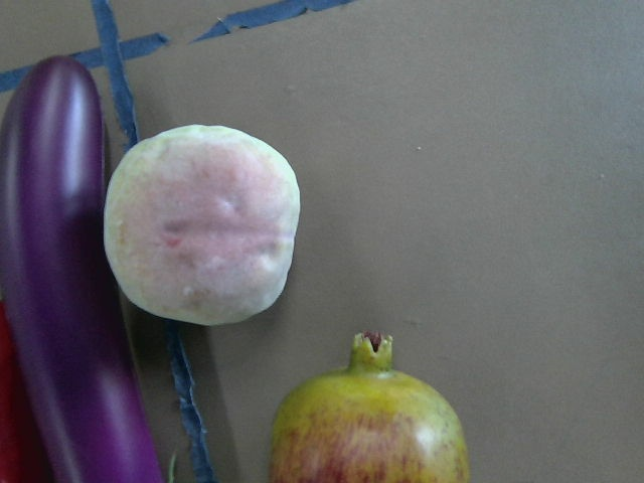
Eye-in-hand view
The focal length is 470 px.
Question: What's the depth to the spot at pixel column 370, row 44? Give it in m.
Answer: 0.234 m

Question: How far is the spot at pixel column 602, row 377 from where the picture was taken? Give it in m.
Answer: 0.214 m

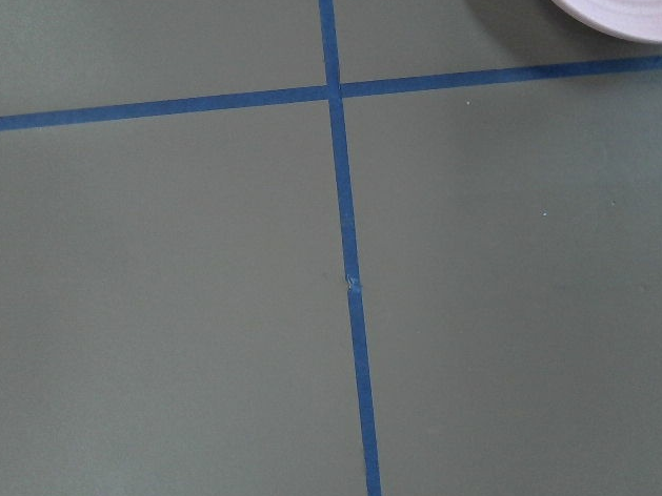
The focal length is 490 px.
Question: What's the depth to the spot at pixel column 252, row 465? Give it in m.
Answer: 0.349 m

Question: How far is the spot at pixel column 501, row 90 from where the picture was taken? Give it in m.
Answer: 0.347 m

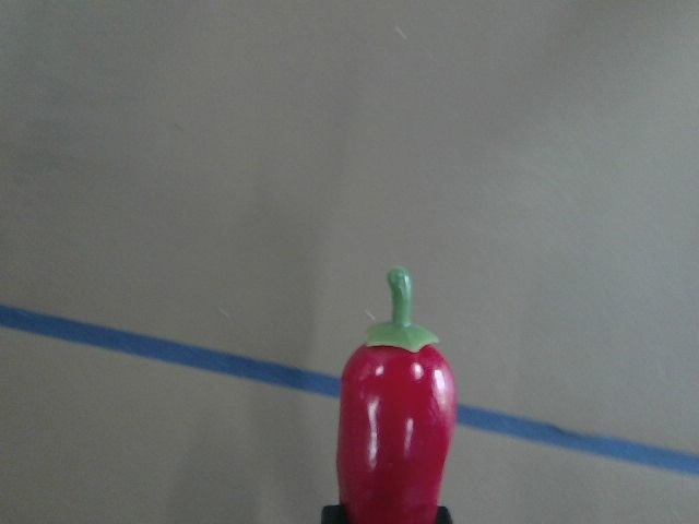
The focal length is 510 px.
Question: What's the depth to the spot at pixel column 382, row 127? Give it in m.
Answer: 0.250 m

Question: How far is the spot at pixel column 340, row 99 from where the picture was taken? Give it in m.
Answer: 0.249 m

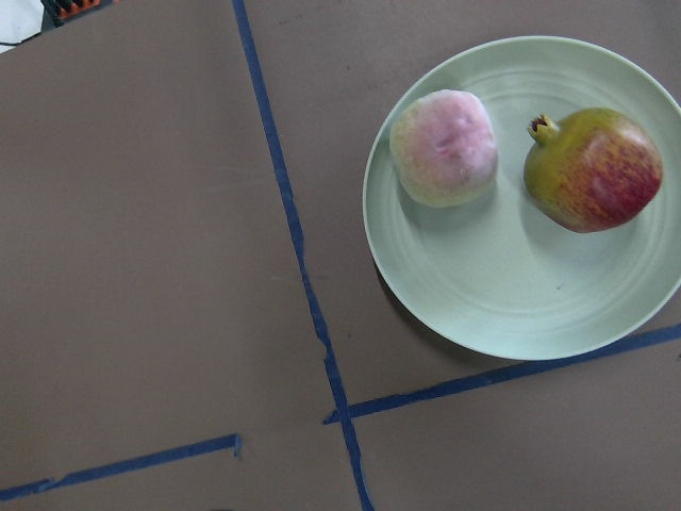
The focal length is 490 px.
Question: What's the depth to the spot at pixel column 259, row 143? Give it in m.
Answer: 0.415 m

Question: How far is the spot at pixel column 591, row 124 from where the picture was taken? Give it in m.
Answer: 0.295 m

